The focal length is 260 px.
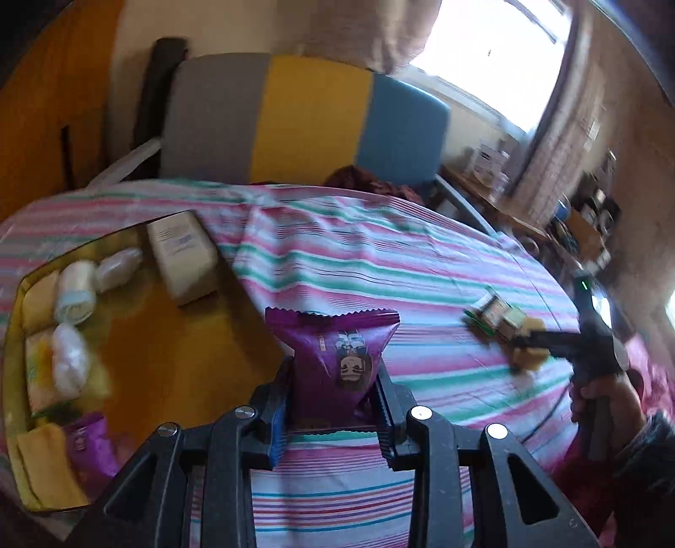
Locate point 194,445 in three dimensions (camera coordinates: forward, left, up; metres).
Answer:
(0.061, 0.042, -0.046)

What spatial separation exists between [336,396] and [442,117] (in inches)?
45.14

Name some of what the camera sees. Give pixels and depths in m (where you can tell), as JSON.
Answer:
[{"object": "open box", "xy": [177, 362], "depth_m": 0.201}, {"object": "white carton", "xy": [181, 258], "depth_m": 0.206}, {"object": "purple snack packet", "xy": [337, 358], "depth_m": 0.091}, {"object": "yellow sponge", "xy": [46, 467]}]

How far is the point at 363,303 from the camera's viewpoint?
0.313m

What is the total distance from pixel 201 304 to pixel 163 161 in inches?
34.37

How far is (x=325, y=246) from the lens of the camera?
37.1 centimetres

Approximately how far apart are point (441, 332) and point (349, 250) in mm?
179

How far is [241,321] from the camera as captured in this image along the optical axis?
9.67 inches

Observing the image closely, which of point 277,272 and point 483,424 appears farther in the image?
point 277,272

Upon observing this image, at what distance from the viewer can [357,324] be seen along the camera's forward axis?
3.99 inches

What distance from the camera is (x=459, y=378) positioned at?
270 mm

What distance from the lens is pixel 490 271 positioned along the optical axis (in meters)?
0.488

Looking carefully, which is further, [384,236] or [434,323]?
[384,236]

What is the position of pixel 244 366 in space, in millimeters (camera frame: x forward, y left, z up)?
(217, 79, -65)

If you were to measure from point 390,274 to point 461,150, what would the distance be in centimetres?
127.0

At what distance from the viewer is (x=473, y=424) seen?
8.91 inches

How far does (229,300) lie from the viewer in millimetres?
257

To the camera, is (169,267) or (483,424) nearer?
(169,267)
